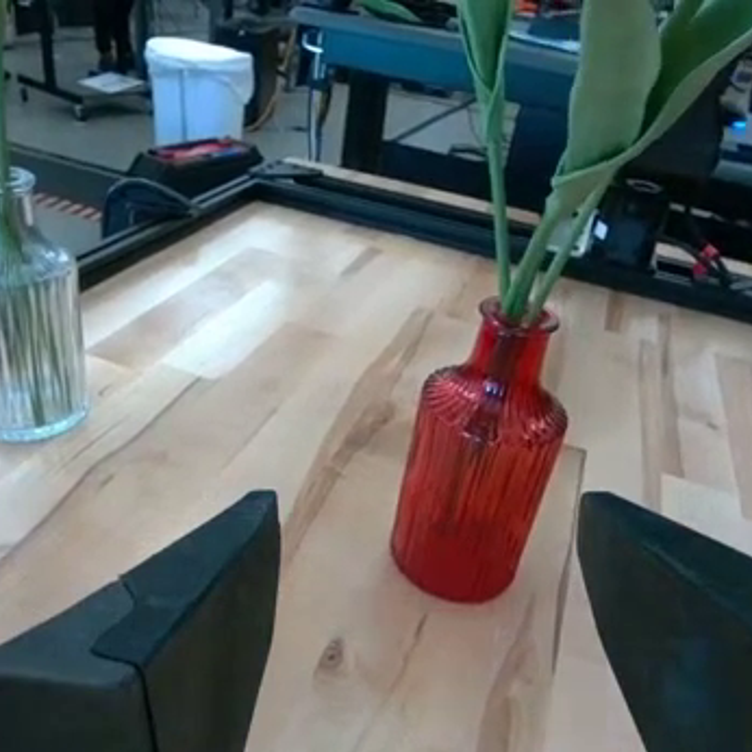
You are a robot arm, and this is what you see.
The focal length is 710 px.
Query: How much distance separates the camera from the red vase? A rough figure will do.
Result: around 26 centimetres
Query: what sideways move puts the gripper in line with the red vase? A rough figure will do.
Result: 3 centimetres right
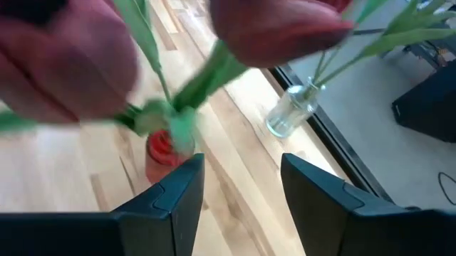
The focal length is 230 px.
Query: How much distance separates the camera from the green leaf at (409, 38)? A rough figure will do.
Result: around 26 centimetres
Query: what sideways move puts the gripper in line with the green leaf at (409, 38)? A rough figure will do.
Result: 20 centimetres right
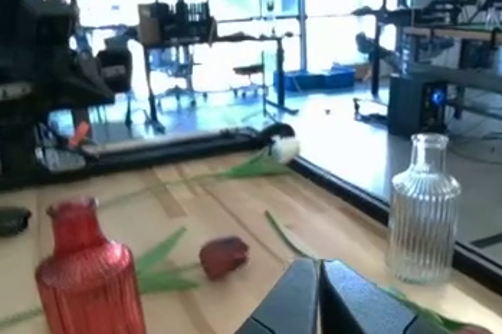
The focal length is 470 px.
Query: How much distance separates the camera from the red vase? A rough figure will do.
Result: around 28 centimetres
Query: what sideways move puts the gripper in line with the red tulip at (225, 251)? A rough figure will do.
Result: 6 centimetres left
